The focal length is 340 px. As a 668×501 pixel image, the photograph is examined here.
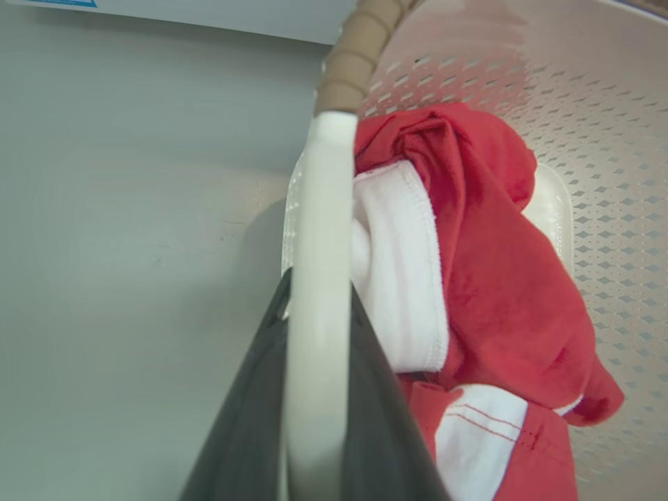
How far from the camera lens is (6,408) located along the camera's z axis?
176 mm

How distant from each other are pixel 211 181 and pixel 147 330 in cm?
10.4

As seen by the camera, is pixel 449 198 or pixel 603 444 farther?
pixel 603 444

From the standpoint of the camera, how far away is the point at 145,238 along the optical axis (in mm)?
207

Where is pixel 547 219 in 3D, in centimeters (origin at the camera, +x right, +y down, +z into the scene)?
(16.8, -2.4, 27.3)

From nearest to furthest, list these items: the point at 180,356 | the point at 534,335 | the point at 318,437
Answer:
the point at 318,437
the point at 534,335
the point at 180,356

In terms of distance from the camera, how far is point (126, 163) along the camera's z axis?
208 millimetres

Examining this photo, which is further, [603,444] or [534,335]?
[603,444]

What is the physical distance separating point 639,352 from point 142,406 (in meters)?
0.333

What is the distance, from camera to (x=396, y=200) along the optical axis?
12.0cm

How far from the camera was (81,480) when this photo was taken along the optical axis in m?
0.188

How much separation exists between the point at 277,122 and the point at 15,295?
19.4 cm

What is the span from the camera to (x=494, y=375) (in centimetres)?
11.9

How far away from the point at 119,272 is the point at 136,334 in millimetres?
40

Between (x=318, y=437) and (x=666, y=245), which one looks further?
(x=666, y=245)

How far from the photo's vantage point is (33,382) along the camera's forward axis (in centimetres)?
18.1

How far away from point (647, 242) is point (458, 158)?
0.640 feet

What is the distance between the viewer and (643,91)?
0.566ft

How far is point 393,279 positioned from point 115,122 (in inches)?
8.05

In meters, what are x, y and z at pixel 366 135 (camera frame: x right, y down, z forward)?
(0.013, -0.047, 0.141)

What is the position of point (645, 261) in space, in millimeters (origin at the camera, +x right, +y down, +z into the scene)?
(209, 7, 231)

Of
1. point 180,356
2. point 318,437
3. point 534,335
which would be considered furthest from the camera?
point 180,356

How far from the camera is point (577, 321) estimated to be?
127 millimetres
